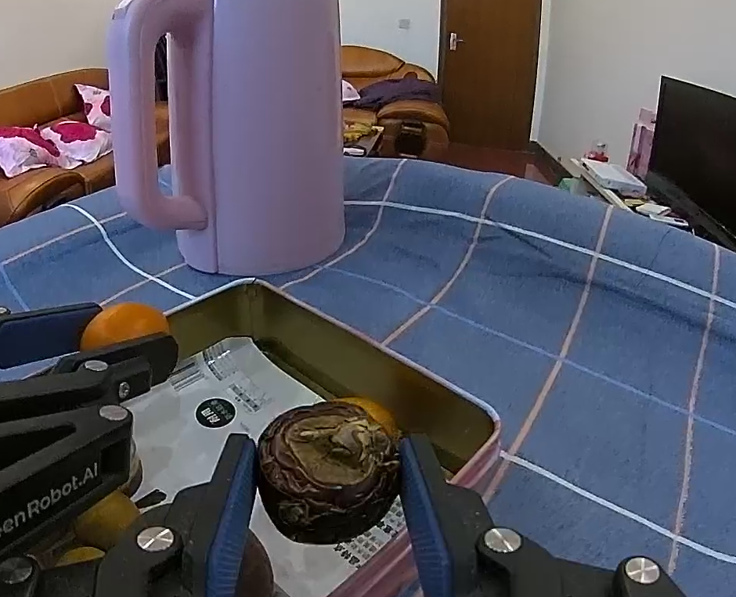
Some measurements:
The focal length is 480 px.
[request] Please report the distance between the lens and the spot at pixel (364,128). (in millimetres)
[reply] Roughly 2307mm
[request] what's the real distance the spot at pixel (698,386) to the blue checked cloth at (671,332)
(in millimetres)
[reply] Roughly 40mm
[request] How much further from the camera does the spot at pixel (92,282) appear to be than the spot at pixel (539,519) in millimetres?
[reply] Roughly 134mm
[request] What distance separates the spot at pixel (698,386) from the camera in millimetres?
[reply] Roughly 238mm
[request] Compute the depth of the blue checked cloth at (671,332) in camera coordinates. (in millimetres)
[reply] Roughly 263mm
[request] Distance of the spot at pixel (390,465) from the lens in millimetres?
[reply] Roughly 108mm
[request] Can you tell how far the spot at pixel (481,97) is from the camera in millimetres?
[reply] Roughly 3858mm
[request] How much is the distance from the spot at pixel (364,128) to the spot at pixel (40,91) in millimetres?
[reply] Roughly 1908mm
